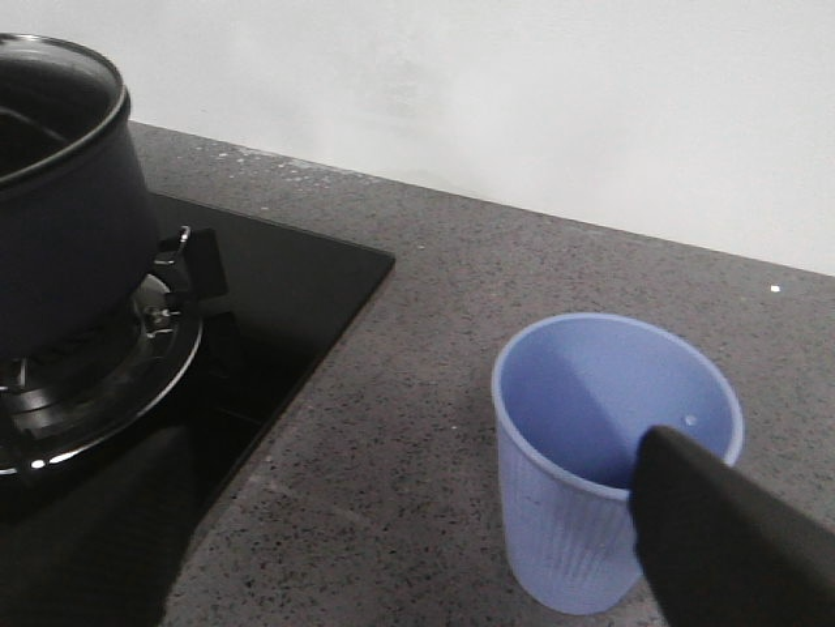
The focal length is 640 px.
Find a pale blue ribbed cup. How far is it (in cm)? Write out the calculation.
Pixel: (594, 457)
Edge pixels: (504, 544), (676, 336)
Size in pixels = √((676 - 504)² + (544 - 336)²) = 270 px
Physical size ≈ 10.8 cm
Depth = focal length · physical size / size in pixels = 640 · 10.8 / 270 = 25.6 cm
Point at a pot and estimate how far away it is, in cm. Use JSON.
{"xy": [59, 196], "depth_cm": 25.8}
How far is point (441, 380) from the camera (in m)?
0.363
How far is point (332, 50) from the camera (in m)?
0.474
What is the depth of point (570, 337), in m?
0.249
